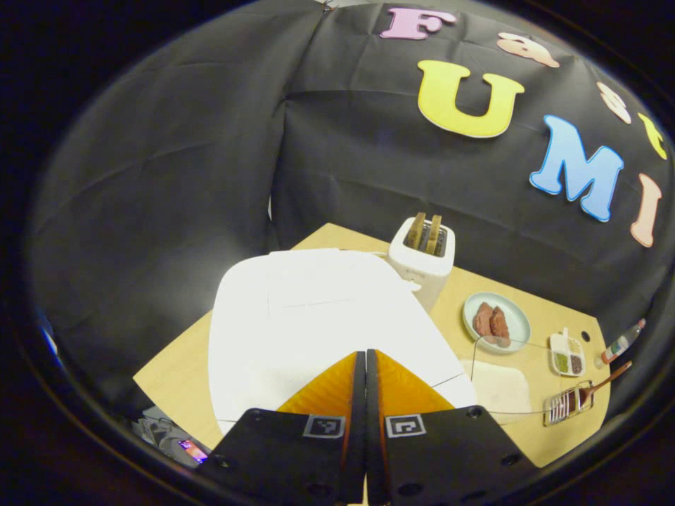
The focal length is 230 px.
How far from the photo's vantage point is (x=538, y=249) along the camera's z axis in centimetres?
53.1

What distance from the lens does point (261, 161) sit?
814 mm

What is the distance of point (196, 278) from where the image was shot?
78.7cm

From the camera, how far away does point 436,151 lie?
1.921ft

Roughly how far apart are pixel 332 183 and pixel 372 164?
184 millimetres

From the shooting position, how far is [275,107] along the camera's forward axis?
28.07 inches

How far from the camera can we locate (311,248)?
2.479ft

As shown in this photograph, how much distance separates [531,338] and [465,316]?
0.253 meters

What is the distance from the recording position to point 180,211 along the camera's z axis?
0.632 metres

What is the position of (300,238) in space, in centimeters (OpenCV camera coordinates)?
(-17.8, -7.8, 106.8)

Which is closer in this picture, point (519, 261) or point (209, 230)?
point (519, 261)

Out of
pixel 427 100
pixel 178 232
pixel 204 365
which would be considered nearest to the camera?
pixel 204 365

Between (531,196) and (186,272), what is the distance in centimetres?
125.5

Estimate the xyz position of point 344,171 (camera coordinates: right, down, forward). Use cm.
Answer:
(1.9, -34.3, 78.0)

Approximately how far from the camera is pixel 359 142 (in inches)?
27.36

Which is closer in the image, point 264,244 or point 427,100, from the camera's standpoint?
point 427,100

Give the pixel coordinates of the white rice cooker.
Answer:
[305,316]

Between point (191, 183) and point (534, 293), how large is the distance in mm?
1334
